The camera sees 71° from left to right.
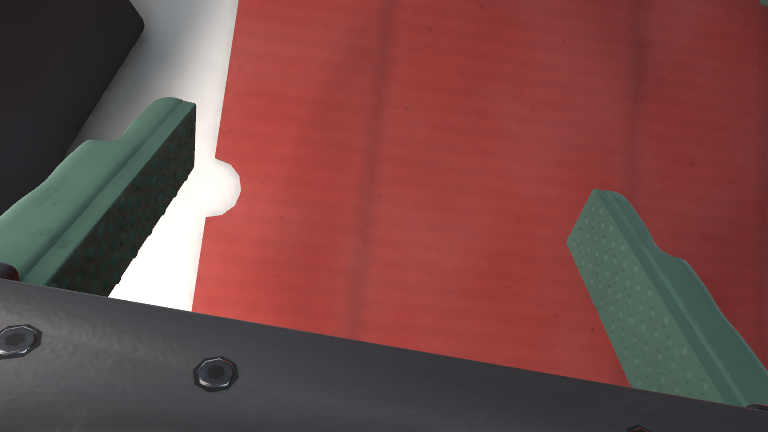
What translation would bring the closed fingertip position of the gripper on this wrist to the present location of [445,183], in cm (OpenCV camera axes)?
(2.0, -0.1, 5.0)

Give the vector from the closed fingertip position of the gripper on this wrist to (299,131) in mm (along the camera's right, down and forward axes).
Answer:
(-34, -20, 47)

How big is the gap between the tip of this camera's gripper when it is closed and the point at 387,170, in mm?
49

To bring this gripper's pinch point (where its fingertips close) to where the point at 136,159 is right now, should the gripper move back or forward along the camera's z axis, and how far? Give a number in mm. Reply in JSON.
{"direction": "back", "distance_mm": 40}

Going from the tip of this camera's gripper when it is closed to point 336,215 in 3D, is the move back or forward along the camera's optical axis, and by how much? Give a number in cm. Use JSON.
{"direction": "forward", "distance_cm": 4.5}

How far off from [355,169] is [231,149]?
0.046 m

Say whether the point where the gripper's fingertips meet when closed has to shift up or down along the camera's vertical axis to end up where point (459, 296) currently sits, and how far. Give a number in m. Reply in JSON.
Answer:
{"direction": "down", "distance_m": 0.041}

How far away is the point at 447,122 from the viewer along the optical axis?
206 millimetres

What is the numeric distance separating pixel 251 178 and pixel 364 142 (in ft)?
0.143

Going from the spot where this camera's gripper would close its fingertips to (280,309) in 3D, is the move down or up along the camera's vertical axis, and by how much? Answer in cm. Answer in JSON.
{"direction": "down", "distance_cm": 4.4}

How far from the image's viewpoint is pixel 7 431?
4.8 centimetres

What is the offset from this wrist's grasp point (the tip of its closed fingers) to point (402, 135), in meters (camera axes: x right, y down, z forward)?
(0.004, -0.019, 0.051)

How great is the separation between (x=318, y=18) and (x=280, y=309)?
110mm

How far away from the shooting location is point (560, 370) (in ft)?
0.652

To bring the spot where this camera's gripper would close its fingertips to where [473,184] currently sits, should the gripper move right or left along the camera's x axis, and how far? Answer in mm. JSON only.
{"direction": "right", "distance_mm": 31}

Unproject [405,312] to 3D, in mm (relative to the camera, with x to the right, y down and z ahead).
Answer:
(8, 35, 196)

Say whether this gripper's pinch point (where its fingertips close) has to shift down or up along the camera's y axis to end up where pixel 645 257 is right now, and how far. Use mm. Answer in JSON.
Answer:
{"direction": "down", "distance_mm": 21}

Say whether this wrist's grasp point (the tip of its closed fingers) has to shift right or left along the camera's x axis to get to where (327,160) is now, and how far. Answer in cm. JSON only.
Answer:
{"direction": "left", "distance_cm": 2.4}

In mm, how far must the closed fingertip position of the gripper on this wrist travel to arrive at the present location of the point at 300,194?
56

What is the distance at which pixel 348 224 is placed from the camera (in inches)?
7.76
